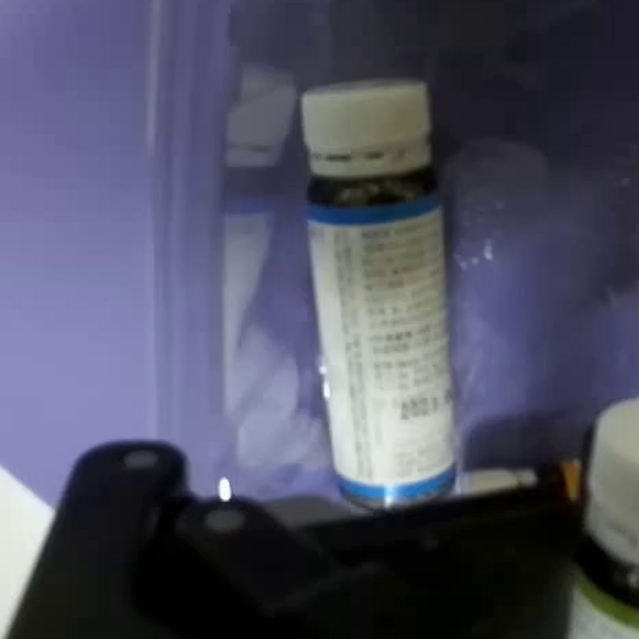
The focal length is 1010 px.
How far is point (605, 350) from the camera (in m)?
0.204
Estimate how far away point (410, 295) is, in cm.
18.1
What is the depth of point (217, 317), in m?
0.202
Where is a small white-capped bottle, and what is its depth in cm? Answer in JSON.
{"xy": [376, 215], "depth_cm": 17.5}
